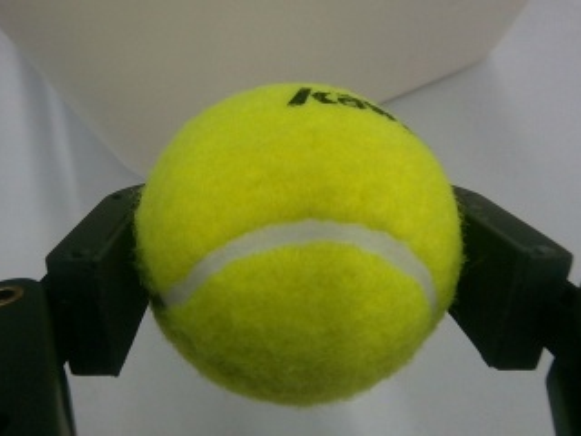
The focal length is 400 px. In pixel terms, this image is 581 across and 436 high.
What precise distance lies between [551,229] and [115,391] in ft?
0.776

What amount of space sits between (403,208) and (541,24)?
272 millimetres

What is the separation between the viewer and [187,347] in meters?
0.071

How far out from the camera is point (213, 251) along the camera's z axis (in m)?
0.064

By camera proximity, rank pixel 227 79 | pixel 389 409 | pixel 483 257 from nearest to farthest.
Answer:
pixel 483 257, pixel 227 79, pixel 389 409

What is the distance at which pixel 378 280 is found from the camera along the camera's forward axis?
6.5 cm

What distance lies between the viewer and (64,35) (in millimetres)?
115

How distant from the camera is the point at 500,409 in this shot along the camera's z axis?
0.185m

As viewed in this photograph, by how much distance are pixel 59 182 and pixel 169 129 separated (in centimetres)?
10.1

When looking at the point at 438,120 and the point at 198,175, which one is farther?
the point at 438,120

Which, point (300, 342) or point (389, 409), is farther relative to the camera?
point (389, 409)

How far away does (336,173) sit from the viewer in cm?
6.4

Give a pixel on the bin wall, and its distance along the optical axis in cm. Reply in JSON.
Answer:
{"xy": [240, 46], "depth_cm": 14.6}

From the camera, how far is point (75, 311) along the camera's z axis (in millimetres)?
68

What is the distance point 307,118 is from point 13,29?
10.2cm

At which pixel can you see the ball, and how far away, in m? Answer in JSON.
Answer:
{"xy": [298, 240], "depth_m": 0.063}

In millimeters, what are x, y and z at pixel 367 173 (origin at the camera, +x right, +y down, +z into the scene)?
(12, -7, 65)

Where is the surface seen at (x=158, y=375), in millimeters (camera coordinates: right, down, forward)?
(-65, 77, 189)

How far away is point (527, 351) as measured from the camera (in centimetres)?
7.9
